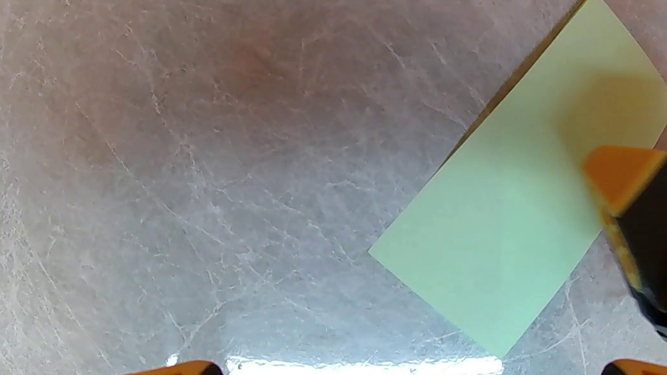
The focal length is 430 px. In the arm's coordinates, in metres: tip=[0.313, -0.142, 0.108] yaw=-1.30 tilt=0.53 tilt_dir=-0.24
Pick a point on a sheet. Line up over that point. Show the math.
Sheet: pixel (504, 200)
Going straight down, the gripper lands at: (312, 269)
Error right in the picture ≈ 0.096 m
Error up in the picture ≈ 0.029 m
Picture right, in the arm's axes = (cos(yaw), sin(yaw)) = (cos(-1.30), sin(-1.30)) = (0.267, -0.964)
Picture up, in the arm's axes = (-sin(yaw), cos(yaw)) = (0.964, 0.267)
Move = error right * picture right + error up * picture up = 0.096 * (0.267, -0.964) + 0.029 * (0.964, 0.267) = (0.054, -0.085) m
Target = tip + move = (0.313, -0.142) + (0.054, -0.085) = (0.367, -0.227) m
Distance to move = sqrt(0.054^2 + (-0.085)^2) = 0.101 m
Already lined up (within 0.02 m)? 0.101 >= 0.02, so no
